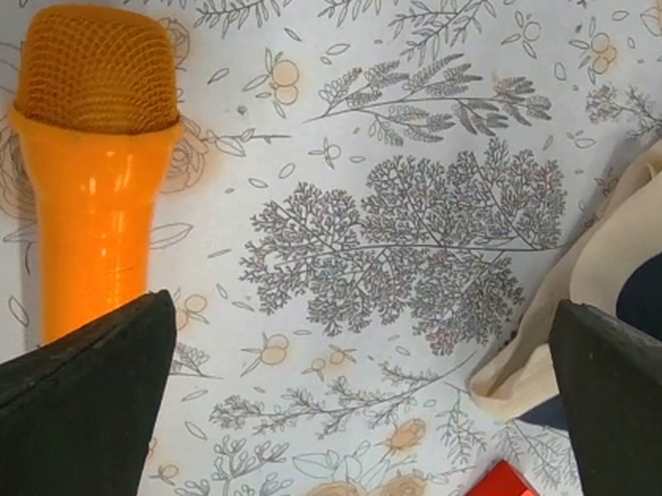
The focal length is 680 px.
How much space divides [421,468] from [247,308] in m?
0.14

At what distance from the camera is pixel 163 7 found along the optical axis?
22.8 centimetres

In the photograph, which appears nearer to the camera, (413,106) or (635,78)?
(413,106)

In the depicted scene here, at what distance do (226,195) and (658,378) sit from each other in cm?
19.2

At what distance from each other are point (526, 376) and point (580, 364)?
0.698 ft

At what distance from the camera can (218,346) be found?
0.29 meters

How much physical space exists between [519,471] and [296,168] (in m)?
0.24

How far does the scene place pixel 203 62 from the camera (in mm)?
239

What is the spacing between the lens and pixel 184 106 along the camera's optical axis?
0.24 metres

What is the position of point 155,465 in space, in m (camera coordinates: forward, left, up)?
(0.303, 0.076, -0.095)

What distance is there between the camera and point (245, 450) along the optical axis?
0.32m

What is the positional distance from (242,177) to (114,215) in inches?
2.40

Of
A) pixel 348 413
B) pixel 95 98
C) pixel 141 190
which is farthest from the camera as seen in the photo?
pixel 348 413

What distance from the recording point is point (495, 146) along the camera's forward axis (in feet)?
0.96

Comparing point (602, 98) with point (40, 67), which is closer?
point (40, 67)

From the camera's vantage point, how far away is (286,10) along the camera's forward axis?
24.1 centimetres

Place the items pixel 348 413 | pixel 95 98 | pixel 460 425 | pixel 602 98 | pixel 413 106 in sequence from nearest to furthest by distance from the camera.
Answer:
pixel 95 98 < pixel 413 106 < pixel 602 98 < pixel 348 413 < pixel 460 425

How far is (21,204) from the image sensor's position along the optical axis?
23.9cm

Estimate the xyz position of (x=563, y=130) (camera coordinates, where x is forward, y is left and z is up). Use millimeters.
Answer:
(301, -106, 53)

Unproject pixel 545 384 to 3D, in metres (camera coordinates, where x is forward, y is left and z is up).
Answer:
(0.336, -0.108, -0.069)

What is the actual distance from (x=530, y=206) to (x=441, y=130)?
0.06m

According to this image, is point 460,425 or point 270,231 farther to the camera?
point 460,425

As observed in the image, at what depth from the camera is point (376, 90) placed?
26.4 centimetres
